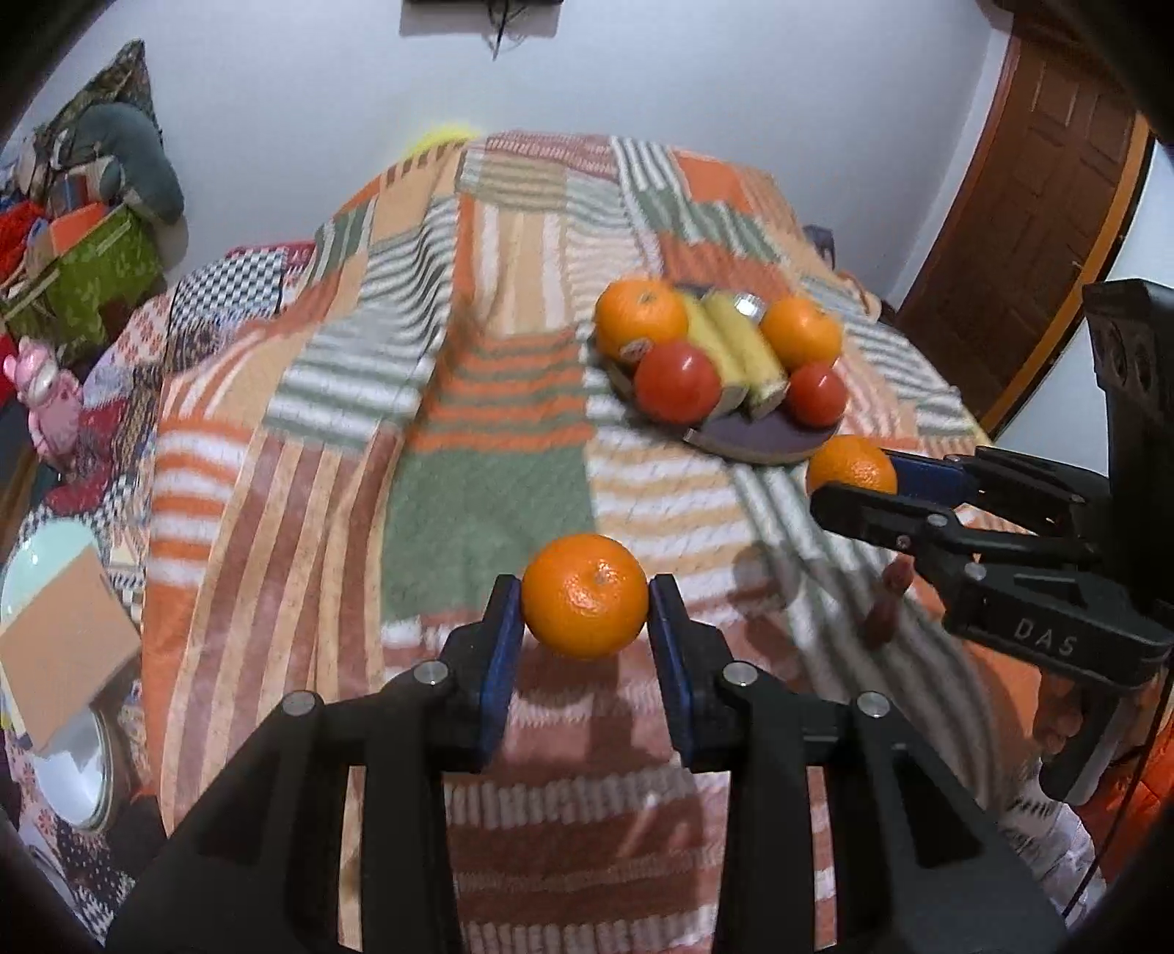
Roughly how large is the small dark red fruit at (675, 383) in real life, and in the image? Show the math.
True size ≈ 4.9 cm
Edge pixels: (646, 354), (707, 415)
Size in the image = √((707 - 646)² + (415 - 354)²) = 86 px
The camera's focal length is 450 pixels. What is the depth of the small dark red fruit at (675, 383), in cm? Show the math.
Depth = focal length × true size / size in the image = 450 × 4.9 / 86 = 25.6 cm
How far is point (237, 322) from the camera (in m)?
0.517
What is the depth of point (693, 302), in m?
0.325
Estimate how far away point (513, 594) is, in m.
0.108
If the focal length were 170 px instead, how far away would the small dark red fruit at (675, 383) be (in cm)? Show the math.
Depth = focal length × true size / size in the image = 170 × 4.9 / 86 = 9.7 cm
